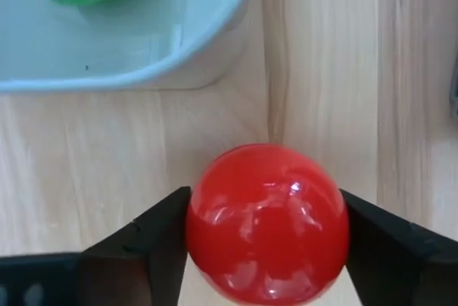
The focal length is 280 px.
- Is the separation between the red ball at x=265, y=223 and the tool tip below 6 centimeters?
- Yes.
